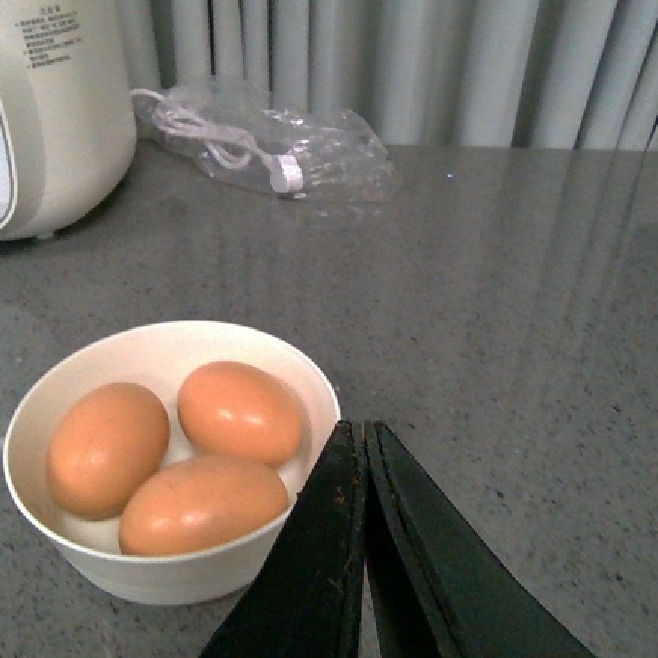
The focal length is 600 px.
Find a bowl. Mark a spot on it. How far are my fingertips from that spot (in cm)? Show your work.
Where the fingertips would meet: at (345, 438), depth ≈ 10.0 cm
Bowl: at (154, 355), depth ≈ 26.0 cm
Forward = object depth − fingertip depth = 26.0 − 10.0 = 16.0 cm
Right of the fingertips ≈ -7.0 cm
Down from the fingertips ≈ 0.0 cm
Distance = √(forward² + right² + down²) = √(16.0² + (-7.0)² + 0.0²) = 17.5 cm
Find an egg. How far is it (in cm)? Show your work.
Location: (110, 439)
Edge pixels: (57, 504), (153, 393)
Apparent size = √((153 − 57)² + (504 − 393)²) = 147 px
Real size ≈ 5.2 cm
Distance = focal length × real size ÷ apparent size = 600 × 5.2 ÷ 147 = 21.2 cm
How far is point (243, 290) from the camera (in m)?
0.39
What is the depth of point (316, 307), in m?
0.37
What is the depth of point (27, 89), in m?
0.35
